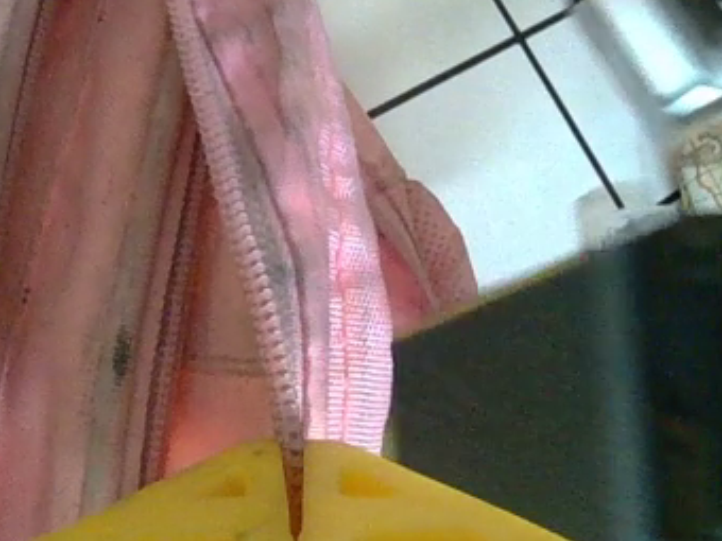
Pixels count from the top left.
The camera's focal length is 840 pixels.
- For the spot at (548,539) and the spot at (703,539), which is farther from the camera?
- The spot at (703,539).
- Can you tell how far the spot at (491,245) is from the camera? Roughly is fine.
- 37 centimetres.
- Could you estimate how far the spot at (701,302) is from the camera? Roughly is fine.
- 12 centimetres.
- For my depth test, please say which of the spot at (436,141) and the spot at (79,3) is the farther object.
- The spot at (436,141).
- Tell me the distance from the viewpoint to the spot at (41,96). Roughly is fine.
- 21 centimetres.
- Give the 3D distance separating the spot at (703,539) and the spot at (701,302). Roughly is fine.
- 3 centimetres.
